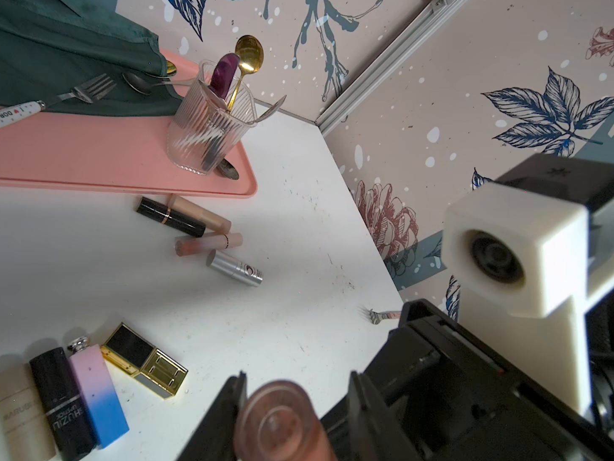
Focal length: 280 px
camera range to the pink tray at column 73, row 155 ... 297 millimetres
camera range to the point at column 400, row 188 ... 769 millimetres
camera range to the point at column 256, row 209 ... 475 millimetres
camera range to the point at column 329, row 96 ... 836 millimetres
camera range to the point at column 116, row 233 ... 297 millimetres
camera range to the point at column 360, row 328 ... 533 millimetres
